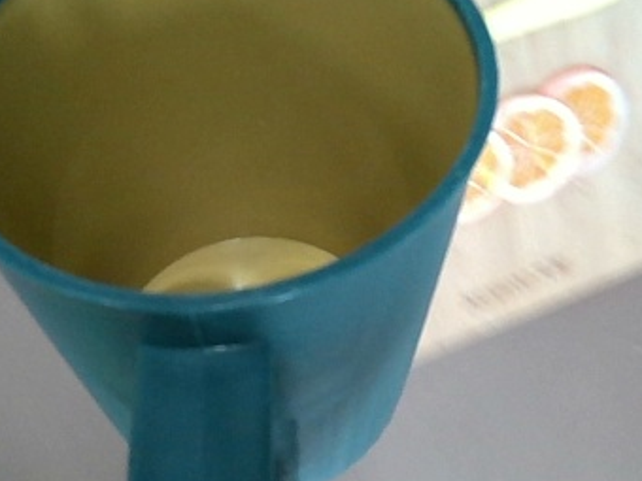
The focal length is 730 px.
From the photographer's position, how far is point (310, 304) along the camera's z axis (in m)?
0.096

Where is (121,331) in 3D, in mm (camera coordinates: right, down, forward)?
(-27, 12, 96)

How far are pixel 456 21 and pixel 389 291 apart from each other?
0.045 m

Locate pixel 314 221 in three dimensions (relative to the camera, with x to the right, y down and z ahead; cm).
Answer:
(-0.2, -0.4, 18.2)

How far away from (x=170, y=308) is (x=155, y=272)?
0.097 m

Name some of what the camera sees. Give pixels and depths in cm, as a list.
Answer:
- dark teal cup (248, 325): 9.6 cm

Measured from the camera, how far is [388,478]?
1.657 feet

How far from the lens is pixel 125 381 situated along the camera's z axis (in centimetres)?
11.0

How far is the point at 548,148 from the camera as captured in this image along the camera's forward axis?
41.7 cm

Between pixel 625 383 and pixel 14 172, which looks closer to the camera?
pixel 14 172

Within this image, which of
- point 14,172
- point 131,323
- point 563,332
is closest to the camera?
point 131,323

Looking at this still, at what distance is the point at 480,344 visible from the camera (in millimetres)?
478

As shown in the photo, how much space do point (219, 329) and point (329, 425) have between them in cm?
4.3

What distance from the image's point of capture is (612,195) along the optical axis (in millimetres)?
450

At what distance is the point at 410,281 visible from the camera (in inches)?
4.27

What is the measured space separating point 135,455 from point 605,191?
1.336 ft

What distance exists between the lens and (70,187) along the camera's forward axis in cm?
14.6

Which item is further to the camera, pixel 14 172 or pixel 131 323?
pixel 14 172
